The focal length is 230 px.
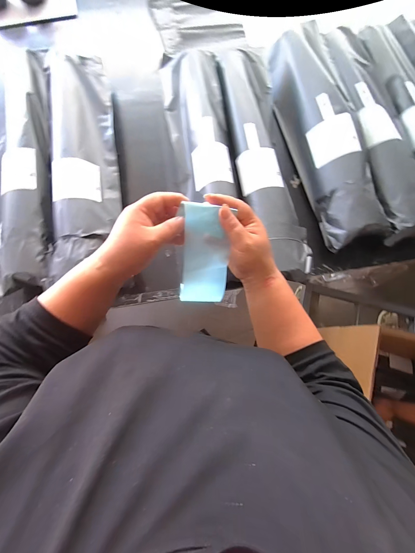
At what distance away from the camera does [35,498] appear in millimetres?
135

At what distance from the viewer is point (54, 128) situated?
1.889 feet

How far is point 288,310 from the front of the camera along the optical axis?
330 mm

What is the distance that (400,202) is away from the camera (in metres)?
0.510

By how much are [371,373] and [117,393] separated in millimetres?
732

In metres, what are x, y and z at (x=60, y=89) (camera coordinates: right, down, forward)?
(-0.379, -0.484, 0.606)

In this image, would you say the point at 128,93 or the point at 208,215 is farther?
the point at 128,93

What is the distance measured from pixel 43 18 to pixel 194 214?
106.1cm

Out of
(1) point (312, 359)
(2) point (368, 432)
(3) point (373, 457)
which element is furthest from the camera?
(1) point (312, 359)

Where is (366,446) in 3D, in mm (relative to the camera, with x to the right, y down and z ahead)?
(151, 161, 222)

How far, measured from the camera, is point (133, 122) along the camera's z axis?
0.707 meters

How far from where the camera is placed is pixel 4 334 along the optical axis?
11.32 inches

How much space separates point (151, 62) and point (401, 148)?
743 millimetres

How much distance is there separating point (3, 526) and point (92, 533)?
0.046m

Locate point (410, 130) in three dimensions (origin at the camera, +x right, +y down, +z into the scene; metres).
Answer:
(0.498, -0.360, 0.577)

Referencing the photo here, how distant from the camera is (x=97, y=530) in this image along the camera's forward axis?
125mm

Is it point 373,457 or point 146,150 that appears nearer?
point 373,457

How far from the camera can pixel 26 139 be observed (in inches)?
21.86

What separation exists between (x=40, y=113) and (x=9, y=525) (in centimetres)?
77.8

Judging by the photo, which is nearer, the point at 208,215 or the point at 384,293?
the point at 208,215

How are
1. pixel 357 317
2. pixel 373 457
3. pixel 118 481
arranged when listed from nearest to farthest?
pixel 118 481, pixel 373 457, pixel 357 317

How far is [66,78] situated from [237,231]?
0.684m

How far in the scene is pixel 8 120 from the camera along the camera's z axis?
0.570m
